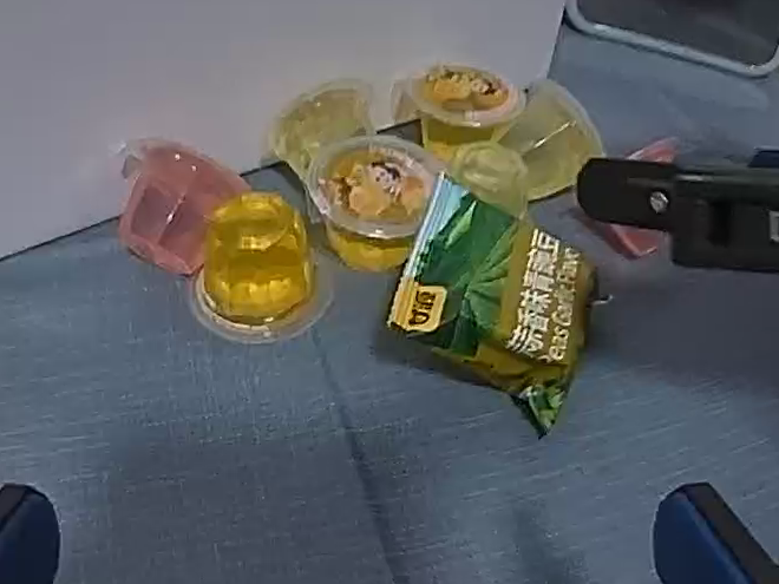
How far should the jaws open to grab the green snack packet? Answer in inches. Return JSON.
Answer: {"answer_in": 2.2}
